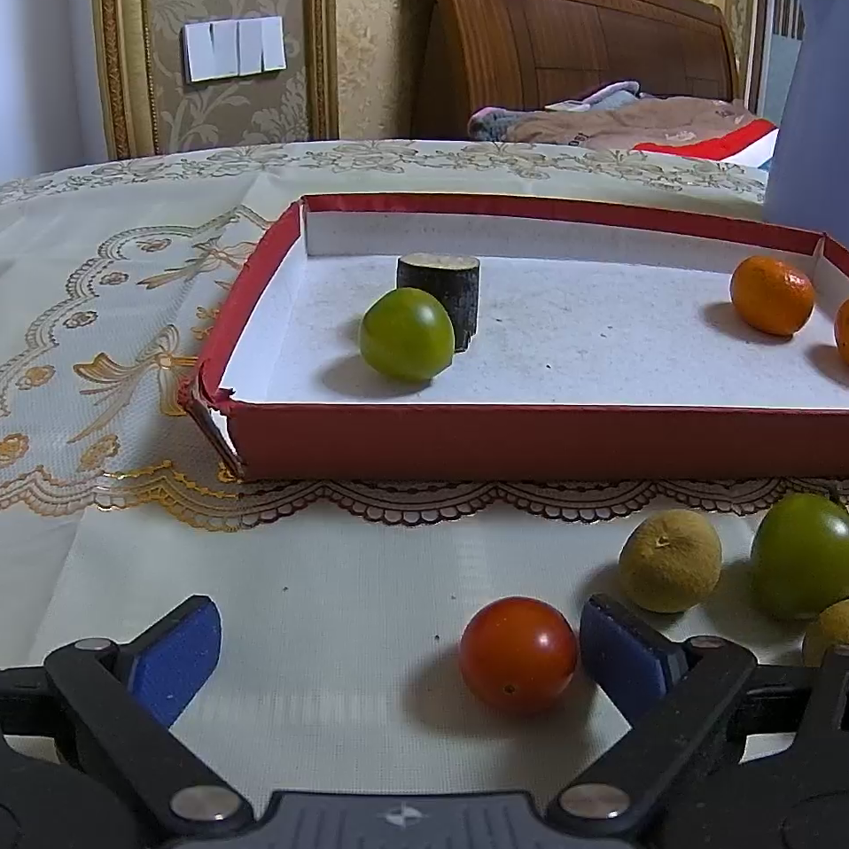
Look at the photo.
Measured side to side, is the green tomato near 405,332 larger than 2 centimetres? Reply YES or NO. YES
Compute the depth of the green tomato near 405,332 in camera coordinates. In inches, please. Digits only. 9.0
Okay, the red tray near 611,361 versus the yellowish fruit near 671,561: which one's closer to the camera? yellowish fruit
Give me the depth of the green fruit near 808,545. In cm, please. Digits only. 14.8
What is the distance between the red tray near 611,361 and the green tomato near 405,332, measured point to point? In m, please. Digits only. 0.091
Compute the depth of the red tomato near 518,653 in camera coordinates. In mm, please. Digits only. 132
